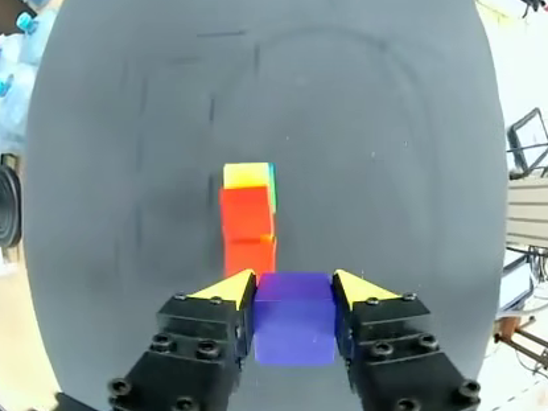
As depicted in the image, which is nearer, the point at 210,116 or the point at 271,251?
the point at 271,251

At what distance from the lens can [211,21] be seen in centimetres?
27.0

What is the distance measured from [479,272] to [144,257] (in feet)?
1.349

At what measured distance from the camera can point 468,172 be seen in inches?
11.03

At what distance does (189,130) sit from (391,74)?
23.7 cm

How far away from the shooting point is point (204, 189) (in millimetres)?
279

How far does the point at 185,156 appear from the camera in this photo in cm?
27.7

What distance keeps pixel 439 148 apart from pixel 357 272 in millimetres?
172

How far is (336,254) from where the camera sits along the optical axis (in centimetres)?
28.3

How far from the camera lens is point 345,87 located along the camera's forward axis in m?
0.275

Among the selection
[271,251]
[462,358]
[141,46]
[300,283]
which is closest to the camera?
[300,283]

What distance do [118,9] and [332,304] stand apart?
41.9cm

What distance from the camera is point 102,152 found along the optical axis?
0.276 metres

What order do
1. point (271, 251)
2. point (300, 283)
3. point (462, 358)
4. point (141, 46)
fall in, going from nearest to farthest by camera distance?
point (300, 283)
point (271, 251)
point (141, 46)
point (462, 358)

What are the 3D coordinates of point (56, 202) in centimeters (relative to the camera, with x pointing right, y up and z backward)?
(-28.1, -0.8, -27.8)

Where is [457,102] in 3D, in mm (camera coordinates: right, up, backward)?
(231, 123, -276)

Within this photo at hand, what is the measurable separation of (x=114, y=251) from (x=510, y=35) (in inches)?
74.76

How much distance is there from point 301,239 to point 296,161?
3.13 inches

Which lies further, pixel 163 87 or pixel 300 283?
pixel 163 87

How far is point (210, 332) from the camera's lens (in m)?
0.072

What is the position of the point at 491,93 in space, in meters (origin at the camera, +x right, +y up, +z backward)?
(0.304, 0.147, -0.276)

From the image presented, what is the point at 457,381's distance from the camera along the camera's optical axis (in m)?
0.046
